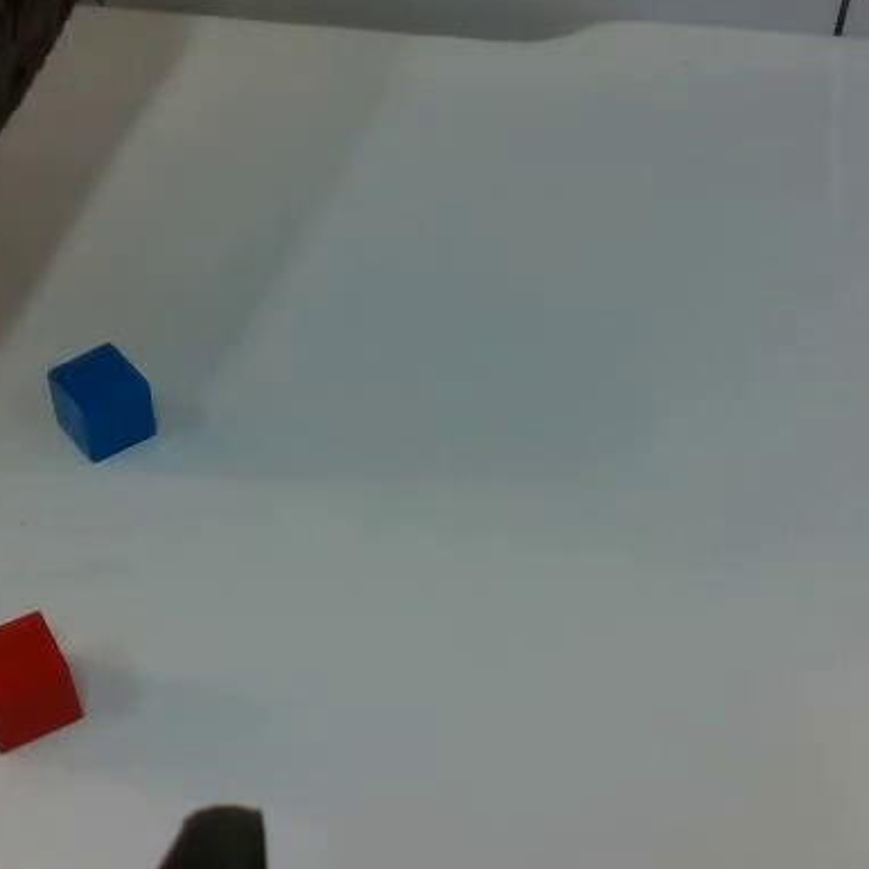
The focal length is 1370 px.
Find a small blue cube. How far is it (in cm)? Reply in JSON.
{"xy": [100, 400], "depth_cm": 51.6}
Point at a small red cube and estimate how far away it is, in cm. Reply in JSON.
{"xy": [19, 676], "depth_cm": 43.8}
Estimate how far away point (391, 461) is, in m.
0.530
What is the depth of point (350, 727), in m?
0.453
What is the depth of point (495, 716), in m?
0.454
